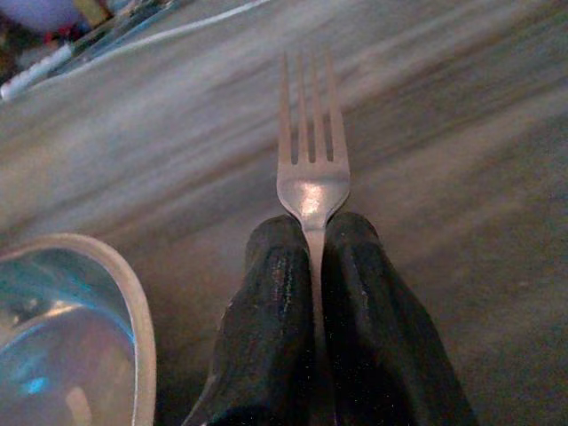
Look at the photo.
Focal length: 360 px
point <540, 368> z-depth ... 7.6 centimetres.
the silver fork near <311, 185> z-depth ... 12.1 centimetres.
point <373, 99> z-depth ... 16.0 centimetres.
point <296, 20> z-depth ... 25.7 centimetres.
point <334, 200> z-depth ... 11.7 centimetres.
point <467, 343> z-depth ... 8.4 centimetres.
